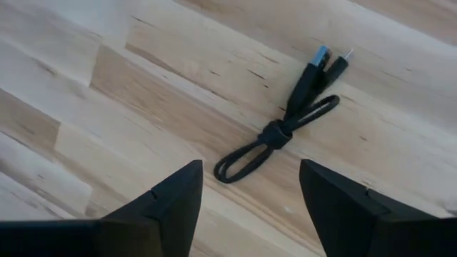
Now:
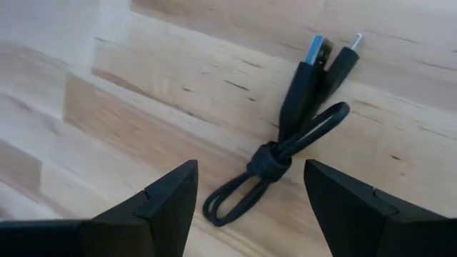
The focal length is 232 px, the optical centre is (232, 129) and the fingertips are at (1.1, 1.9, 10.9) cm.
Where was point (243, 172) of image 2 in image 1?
[251, 142]
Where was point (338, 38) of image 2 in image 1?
[335, 48]
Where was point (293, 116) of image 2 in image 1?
[297, 103]
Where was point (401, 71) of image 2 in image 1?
[374, 78]
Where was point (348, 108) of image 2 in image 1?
[338, 101]
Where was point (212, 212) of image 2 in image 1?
[221, 174]
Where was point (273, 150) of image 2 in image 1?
[280, 125]
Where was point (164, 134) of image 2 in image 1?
[188, 107]
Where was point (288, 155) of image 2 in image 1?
[290, 130]
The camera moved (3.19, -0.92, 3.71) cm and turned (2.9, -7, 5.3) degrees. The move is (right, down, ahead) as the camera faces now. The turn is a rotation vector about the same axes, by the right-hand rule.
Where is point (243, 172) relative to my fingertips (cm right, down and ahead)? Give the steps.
Match in image 1: (251, 142)
Lens distortion: small
Without the rotation = (251, 142) rotated by (-2.9, 7, -5.3) degrees = (282, 151)
Disparity in x = 282 - 243 = 39 px
Pixels from centre = 282 - 232 = 50 px
Depth = (focal length × move right - pixels from centre × move ahead) / disparity = (232 × 3.19 - 50 × 3.71) / 39 = (740.08 - 185.5) / 39 = 554.58 / 39 = 14.2 cm
Right of the camera = (x - centre x) × depth / focal length = (243 - 232) × 14.2 / 232 = 0.7 cm
Down from the camera = (y - centre y) × depth / focal length = (172 - 129) × 14.2 / 232 = 2.6 cm
From the fingertips = (right, down, depth) - fingertips = (0.7, 2.6, 14.2) - (1.1, 1.9, 10.9) = (-0.4, 0.7, 3.3) cm
Between the fingers? no
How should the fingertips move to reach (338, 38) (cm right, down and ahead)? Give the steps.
Match in image 1: (335, 48)
Lens distortion: small
Without the rotation = (335, 48) rotated by (-2.9, 7, -5.3) degrees = (361, 46)
Disparity in x = 361 - 338 = 23 px
Pixels from centre = 361 - 232 = 129 px
Depth = (focal length × move right - pixels from centre × move ahead) / disparity = (232 × 3.19 - 129 × 3.71) / 23 = (740.08 - 478.59) / 23 = 261.49 / 23 = 11.4 cm
Right of the camera = (x - centre x) × depth / focal length = (338 - 232) × 11.4 / 232 = 5.2 cm
Down from the camera = (y - centre y) × depth / focal length = (38 - 129) × 11.4 / 232 = -4.5 cm
From the fingertips = (right, down, depth) - fingertips = (5.2, -4.5, 11.4) - (1.1, 1.9, 10.9) = (4.1, -6.4, 0.5) cm
Between the fingers? no
